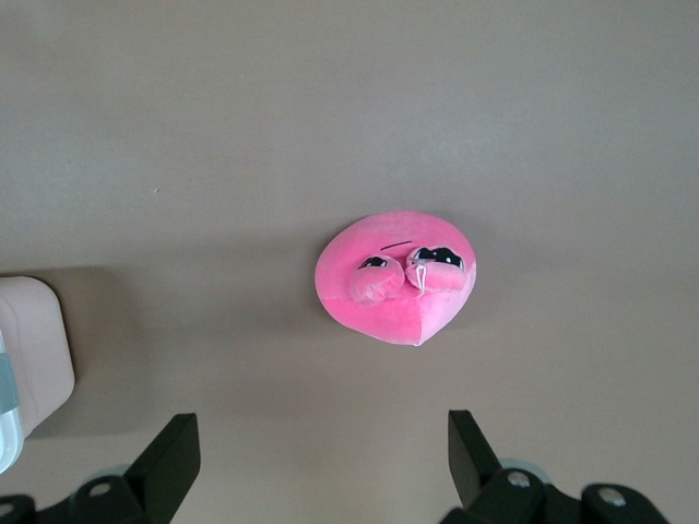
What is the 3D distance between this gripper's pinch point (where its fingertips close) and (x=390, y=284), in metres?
0.228

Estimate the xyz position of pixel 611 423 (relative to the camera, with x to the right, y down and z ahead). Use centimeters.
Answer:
(37.0, 22.8, 59.8)

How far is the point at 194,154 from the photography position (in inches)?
21.63

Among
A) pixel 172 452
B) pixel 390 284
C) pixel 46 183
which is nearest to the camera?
pixel 172 452

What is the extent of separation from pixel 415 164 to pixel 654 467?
1.837ft

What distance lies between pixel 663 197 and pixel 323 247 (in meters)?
0.444

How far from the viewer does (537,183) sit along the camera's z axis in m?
0.541

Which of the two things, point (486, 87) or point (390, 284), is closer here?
point (390, 284)

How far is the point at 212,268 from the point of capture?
0.577 metres

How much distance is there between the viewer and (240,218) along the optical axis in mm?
563

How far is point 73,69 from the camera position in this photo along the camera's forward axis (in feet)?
1.752

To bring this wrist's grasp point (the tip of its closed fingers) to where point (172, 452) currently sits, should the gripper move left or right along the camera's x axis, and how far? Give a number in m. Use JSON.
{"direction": "left", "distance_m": 0.046}

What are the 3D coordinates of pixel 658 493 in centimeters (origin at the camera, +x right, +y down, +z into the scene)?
(45.0, 33.9, 61.7)

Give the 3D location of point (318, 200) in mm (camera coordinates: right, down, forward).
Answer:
(-44, -83, 555)

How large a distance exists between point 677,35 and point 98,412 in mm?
921

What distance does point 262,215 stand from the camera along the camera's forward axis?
1.843 feet

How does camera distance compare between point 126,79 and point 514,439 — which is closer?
point 126,79

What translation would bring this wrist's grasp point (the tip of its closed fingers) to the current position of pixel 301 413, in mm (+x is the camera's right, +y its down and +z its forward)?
(-62, 158, 450)

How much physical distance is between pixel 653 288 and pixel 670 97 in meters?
0.243

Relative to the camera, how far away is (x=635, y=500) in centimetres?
9.1

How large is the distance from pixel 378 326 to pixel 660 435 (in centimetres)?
47.6

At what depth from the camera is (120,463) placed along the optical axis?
63.9 cm

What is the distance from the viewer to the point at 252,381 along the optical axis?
0.607 m

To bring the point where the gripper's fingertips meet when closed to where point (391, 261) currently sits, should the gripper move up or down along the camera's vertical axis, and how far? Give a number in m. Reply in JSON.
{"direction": "up", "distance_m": 0.062}

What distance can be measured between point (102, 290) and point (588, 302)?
2.198 ft

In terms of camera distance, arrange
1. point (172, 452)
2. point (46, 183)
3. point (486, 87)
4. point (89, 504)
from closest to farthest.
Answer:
point (89, 504), point (172, 452), point (486, 87), point (46, 183)

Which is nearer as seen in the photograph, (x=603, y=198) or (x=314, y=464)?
(x=603, y=198)
